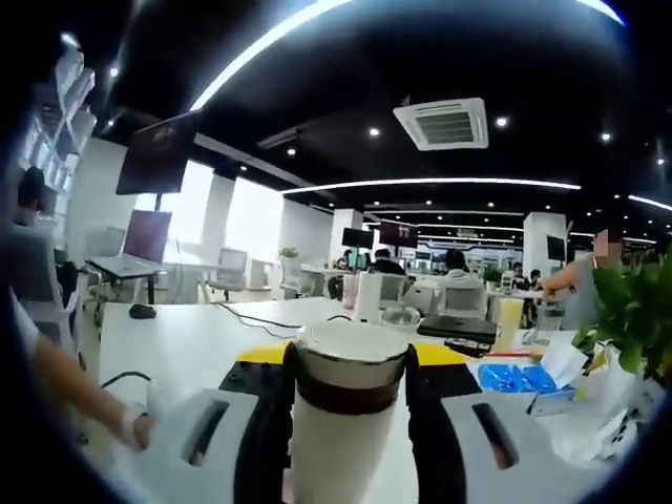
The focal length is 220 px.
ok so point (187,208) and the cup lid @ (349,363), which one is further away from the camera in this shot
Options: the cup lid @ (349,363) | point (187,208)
point (187,208)
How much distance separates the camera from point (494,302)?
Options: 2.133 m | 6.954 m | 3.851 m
2.133 m
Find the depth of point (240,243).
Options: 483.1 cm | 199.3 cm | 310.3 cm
483.1 cm
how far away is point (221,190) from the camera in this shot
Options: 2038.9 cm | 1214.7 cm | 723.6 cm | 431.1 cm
431.1 cm
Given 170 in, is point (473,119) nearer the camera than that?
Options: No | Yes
Yes
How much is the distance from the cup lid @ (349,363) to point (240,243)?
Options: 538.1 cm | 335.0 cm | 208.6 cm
538.1 cm
